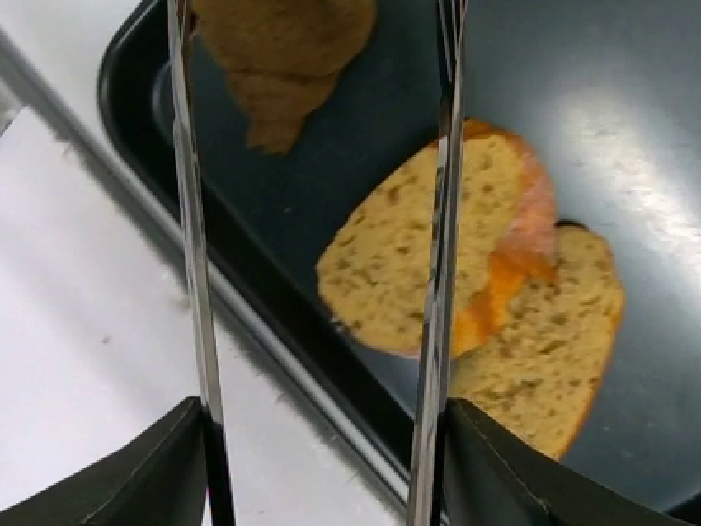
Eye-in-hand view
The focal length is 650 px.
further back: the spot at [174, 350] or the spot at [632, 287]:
spot at [174, 350]
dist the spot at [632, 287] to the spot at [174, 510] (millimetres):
231
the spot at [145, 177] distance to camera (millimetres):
300
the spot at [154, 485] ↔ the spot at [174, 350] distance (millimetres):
240
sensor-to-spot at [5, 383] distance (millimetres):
357
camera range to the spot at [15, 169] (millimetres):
327
